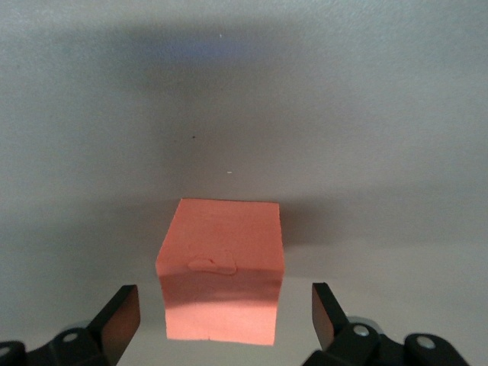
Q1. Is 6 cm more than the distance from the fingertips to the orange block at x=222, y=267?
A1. Yes.

